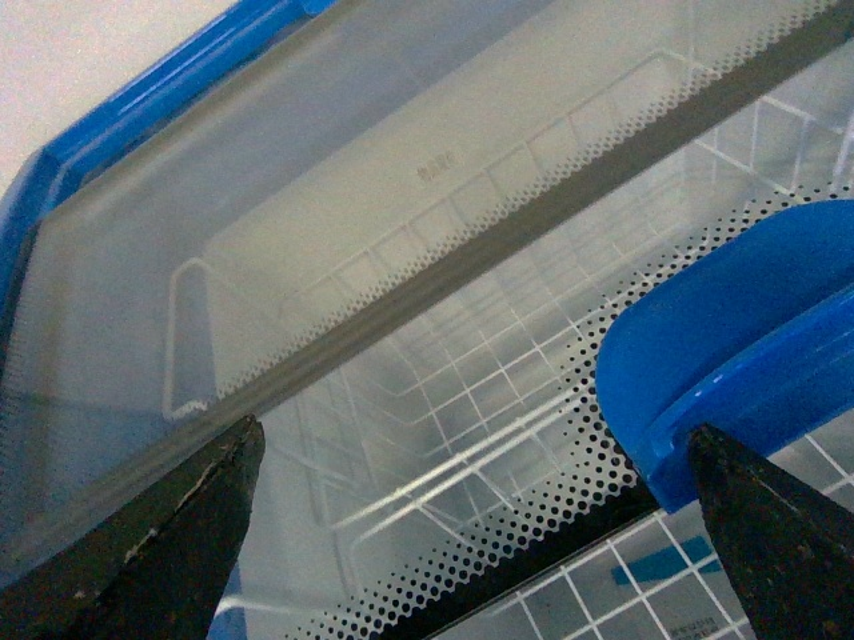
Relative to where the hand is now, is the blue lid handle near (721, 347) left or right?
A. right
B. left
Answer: A
